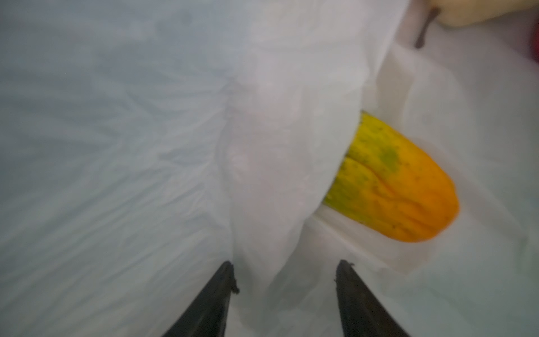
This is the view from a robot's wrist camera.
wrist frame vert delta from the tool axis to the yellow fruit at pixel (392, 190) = up 39 mm
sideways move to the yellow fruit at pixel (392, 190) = right 51 mm
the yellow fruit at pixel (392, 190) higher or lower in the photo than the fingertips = higher
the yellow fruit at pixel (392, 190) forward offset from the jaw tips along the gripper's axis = 11 mm
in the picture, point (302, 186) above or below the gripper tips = above
